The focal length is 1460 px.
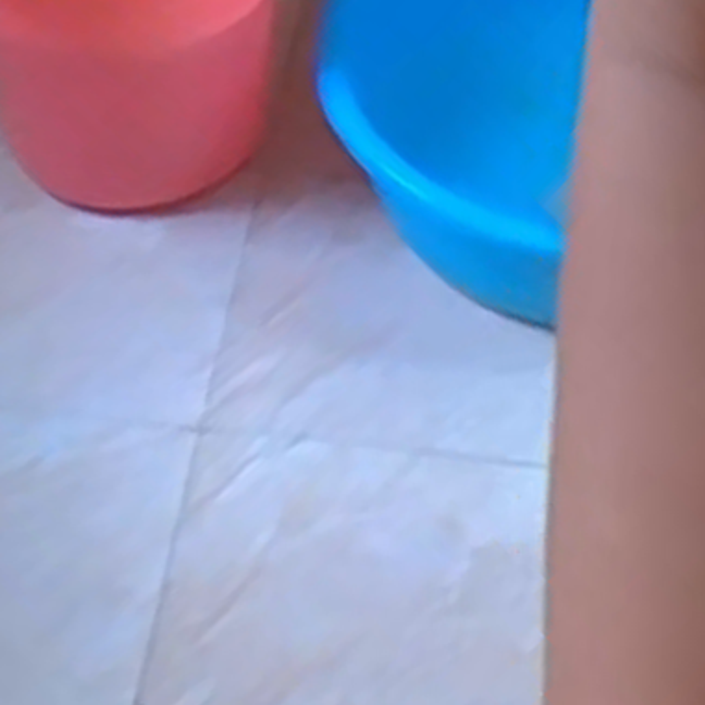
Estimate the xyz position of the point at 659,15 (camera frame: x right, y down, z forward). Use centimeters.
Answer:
(6.2, -6.8, 28.9)

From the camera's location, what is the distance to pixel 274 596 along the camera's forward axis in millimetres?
1099

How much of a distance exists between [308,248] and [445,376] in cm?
18.1

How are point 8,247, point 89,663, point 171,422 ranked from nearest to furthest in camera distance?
point 89,663
point 171,422
point 8,247

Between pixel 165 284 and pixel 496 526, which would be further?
pixel 165 284

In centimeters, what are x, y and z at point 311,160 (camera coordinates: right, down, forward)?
(-3.9, -18.4, 139.0)

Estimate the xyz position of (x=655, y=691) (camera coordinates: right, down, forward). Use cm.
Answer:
(6.0, 6.6, 29.1)

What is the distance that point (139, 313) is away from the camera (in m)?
1.258

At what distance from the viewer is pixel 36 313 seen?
1264 millimetres

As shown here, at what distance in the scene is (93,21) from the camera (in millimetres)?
1090

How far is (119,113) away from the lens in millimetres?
1200

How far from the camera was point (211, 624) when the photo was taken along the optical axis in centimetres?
108.2

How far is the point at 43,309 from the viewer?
4.158 feet

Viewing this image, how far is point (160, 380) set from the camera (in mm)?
1217

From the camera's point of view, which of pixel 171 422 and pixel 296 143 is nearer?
pixel 171 422

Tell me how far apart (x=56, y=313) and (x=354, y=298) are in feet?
0.835

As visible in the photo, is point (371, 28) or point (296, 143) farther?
point (296, 143)

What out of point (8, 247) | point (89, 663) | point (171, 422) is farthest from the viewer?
point (8, 247)

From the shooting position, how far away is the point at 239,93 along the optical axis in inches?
51.14

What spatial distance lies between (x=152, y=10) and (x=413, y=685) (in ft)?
1.785

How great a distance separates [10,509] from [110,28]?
377 millimetres

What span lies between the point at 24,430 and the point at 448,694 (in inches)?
15.65

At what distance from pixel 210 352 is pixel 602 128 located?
944mm
